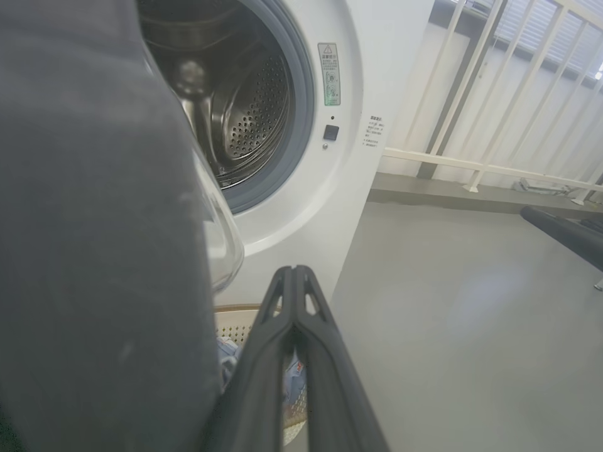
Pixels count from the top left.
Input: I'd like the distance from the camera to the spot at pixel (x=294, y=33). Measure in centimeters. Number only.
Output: 38.5
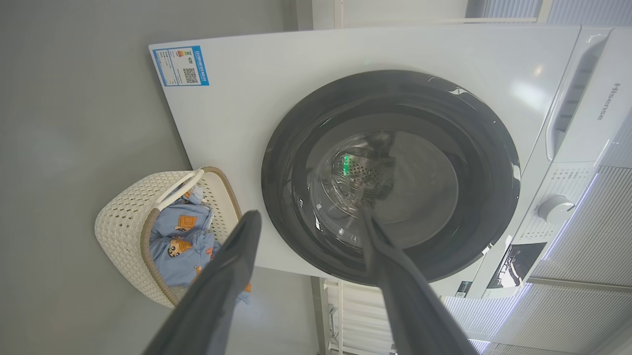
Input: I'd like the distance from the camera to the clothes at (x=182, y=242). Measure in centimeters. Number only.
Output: 48.8
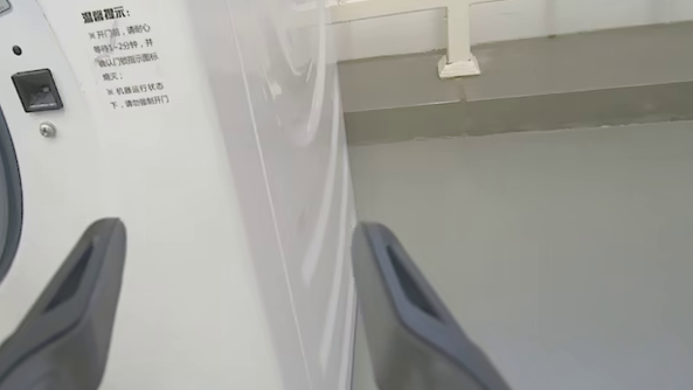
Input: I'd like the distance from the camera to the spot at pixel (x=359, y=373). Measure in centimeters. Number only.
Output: 67.6
